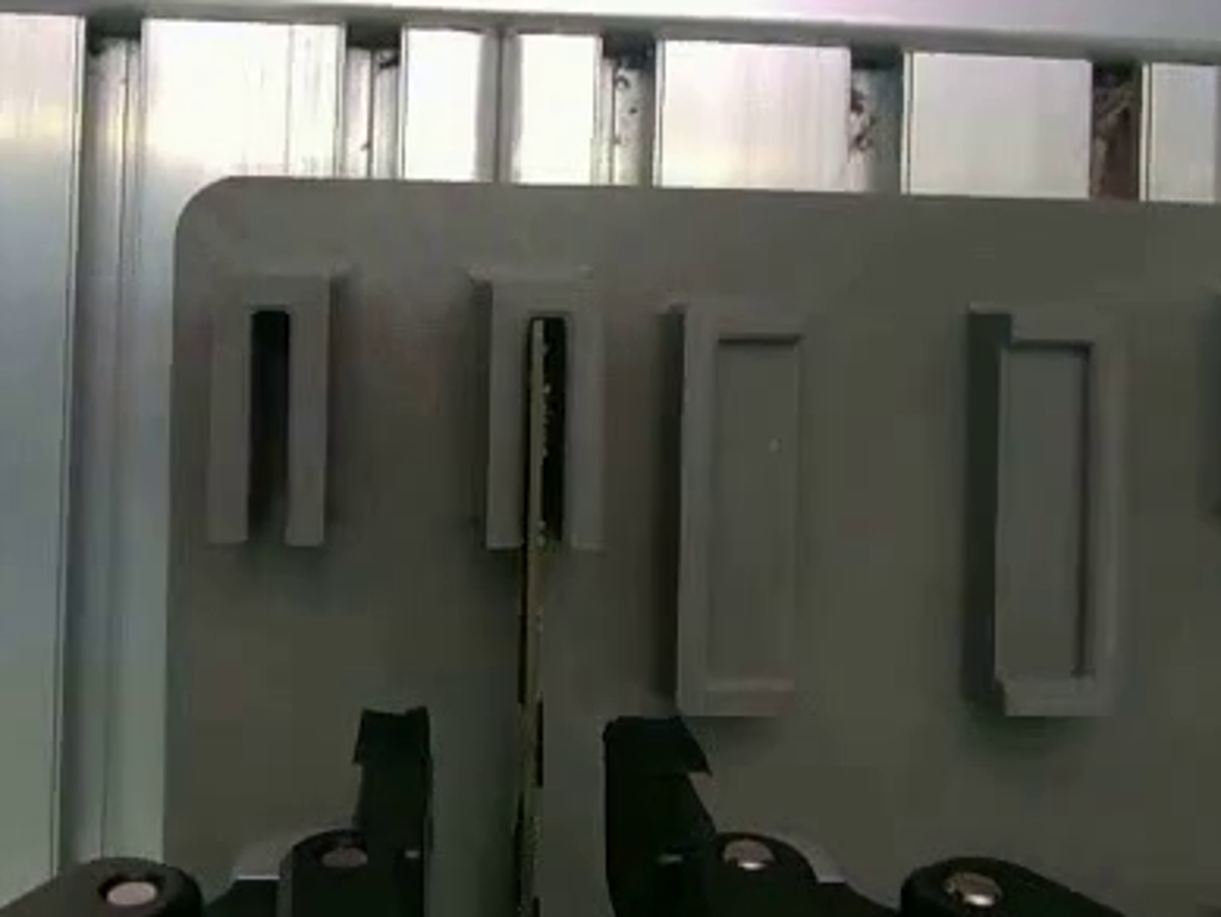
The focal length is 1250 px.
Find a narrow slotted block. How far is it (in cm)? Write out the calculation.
Position in the image: (739, 350)
Opposite edges: (737, 714), (741, 306)
Size in pixels = sqrt((741 - 737)**2 + (714 - 306)**2) = 408 px
Real size ~ 5.7 cm
Distance from the camera = focal length * real size / size in pixels = 1250 * 5.7 / 408 = 17.5 cm
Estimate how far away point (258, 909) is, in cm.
10.8
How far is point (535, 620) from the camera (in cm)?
17.2
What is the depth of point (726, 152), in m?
0.19
